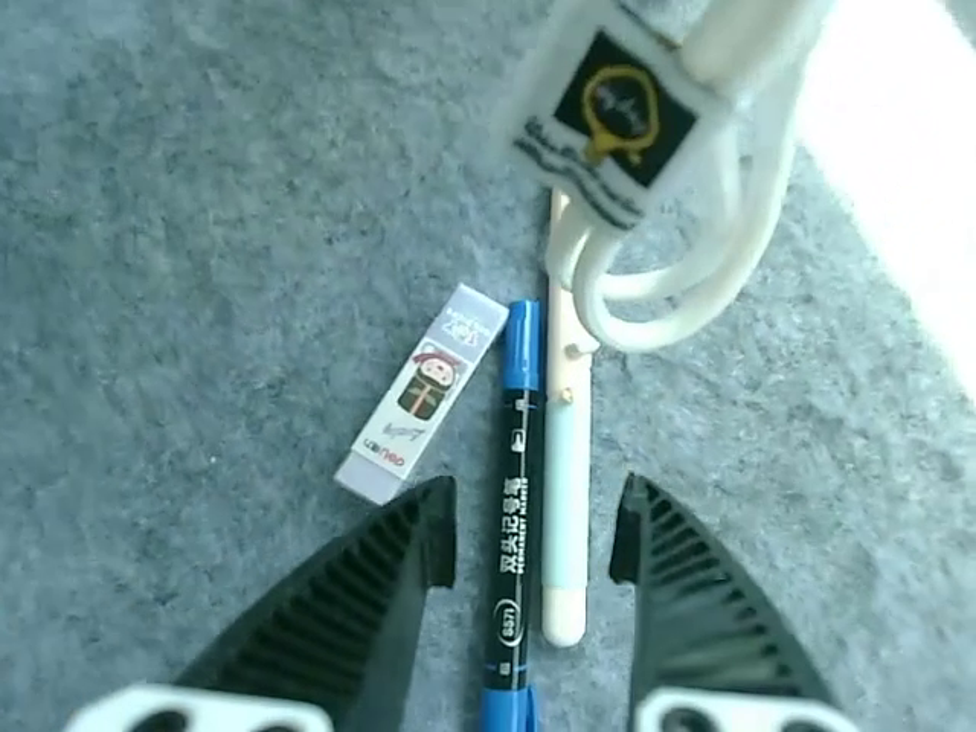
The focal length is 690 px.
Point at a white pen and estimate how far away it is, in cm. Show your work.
Location: (563, 505)
Opposite edges: (544, 461), (589, 463)
Size in pixels = √((589 - 544)² + (463 - 461)²) = 45 px
Real size ≈ 1.2 cm
Depth = focal length · real size / size in pixels = 690 · 1.2 / 45 = 18.4 cm
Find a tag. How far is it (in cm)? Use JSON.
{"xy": [618, 99], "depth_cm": 8.9}
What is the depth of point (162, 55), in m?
0.200
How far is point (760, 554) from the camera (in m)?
0.192
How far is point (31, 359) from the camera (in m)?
0.180
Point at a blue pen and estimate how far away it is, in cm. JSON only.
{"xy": [517, 505], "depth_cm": 17.8}
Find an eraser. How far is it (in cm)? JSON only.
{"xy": [423, 394], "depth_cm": 17.5}
